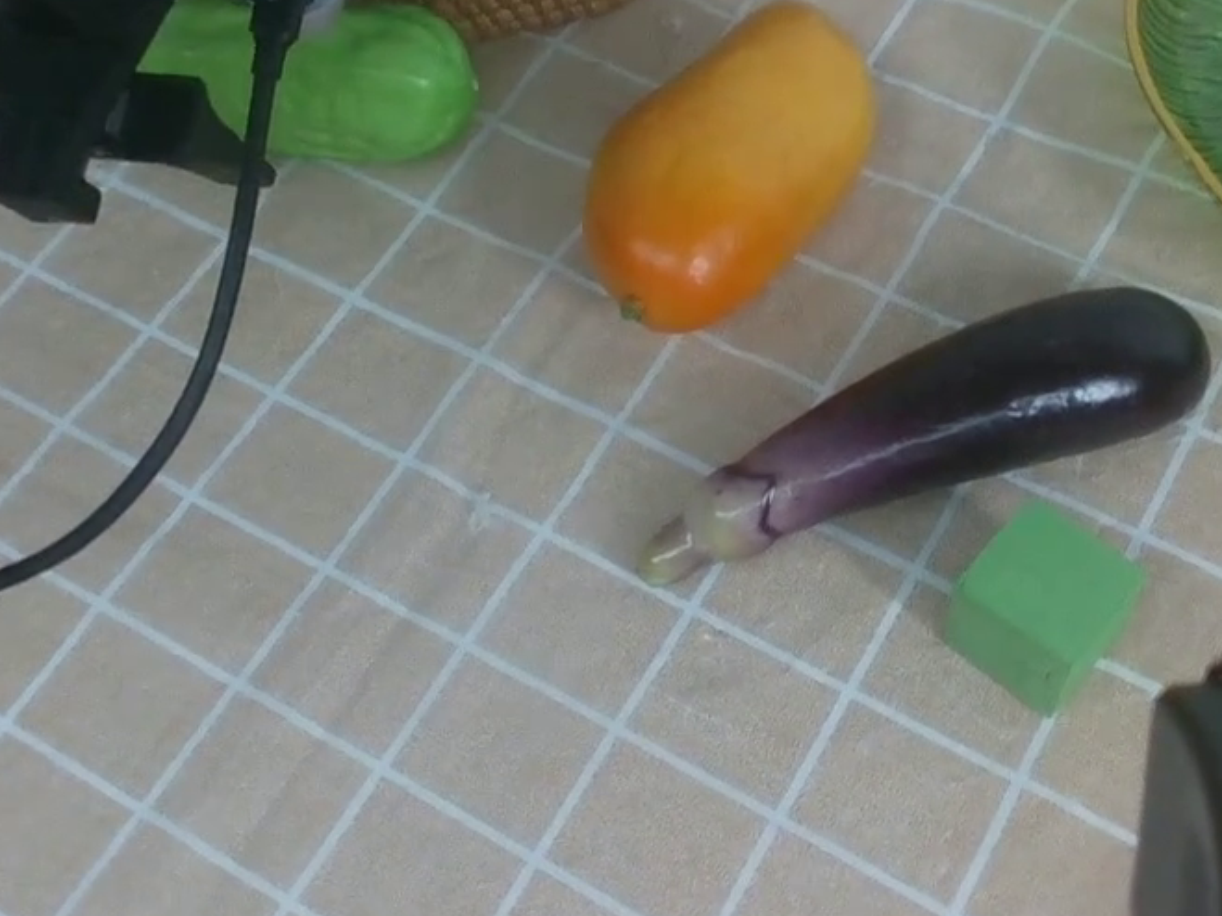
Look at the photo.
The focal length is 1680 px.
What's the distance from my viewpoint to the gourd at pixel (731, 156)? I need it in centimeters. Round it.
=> around 48 cm
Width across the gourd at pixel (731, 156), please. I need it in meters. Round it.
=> around 0.06 m
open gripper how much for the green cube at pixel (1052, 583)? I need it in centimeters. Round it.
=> around 4 cm
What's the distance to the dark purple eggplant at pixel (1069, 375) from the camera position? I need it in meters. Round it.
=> around 0.45 m
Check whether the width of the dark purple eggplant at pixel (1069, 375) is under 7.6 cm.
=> yes
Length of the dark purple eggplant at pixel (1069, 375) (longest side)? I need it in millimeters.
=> around 146 mm
